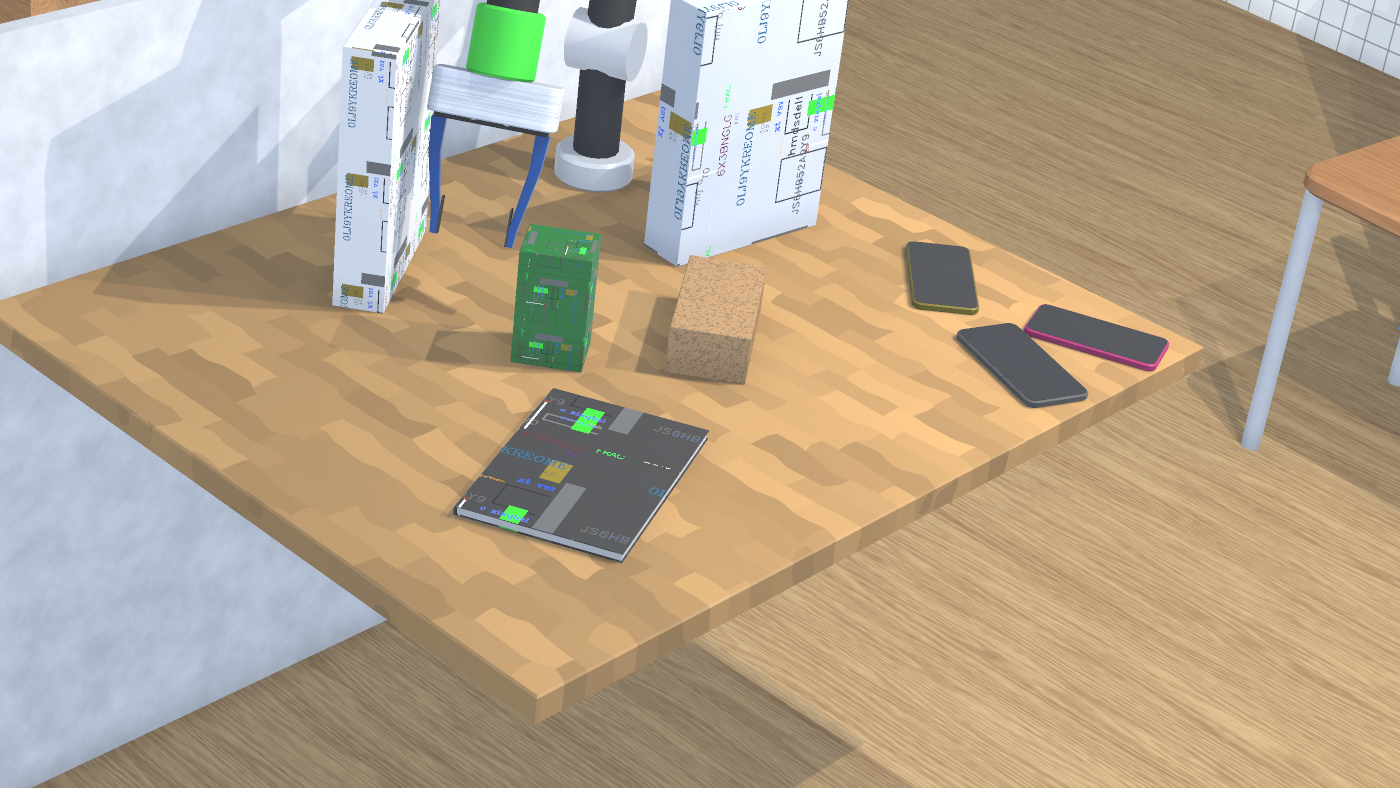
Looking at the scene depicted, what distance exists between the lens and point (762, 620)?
327.3 cm

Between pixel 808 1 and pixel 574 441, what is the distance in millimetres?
595

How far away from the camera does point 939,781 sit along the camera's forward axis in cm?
302.4

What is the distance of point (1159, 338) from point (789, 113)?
1.524ft

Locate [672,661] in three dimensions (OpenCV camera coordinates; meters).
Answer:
(-0.035, 0.339, 3.174)

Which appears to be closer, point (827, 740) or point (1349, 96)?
point (827, 740)

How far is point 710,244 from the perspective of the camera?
272.1cm

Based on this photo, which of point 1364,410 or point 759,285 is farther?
point 1364,410

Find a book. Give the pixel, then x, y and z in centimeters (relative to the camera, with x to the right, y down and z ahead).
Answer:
(583, 475), at (-10.7, 7.5, 230.2)

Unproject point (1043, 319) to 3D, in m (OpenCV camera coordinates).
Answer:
(0.367, -0.080, 2.672)

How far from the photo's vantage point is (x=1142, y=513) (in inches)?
141.94

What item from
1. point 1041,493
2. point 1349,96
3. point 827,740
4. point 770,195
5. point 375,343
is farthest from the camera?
point 1349,96

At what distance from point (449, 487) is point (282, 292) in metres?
0.392

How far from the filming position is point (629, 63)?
9.081 feet

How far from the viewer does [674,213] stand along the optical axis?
268.1cm

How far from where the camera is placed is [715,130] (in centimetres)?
264.3

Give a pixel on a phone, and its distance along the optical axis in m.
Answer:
[1022, 365], 2.579 m

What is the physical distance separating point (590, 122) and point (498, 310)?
334mm

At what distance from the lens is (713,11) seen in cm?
256.1
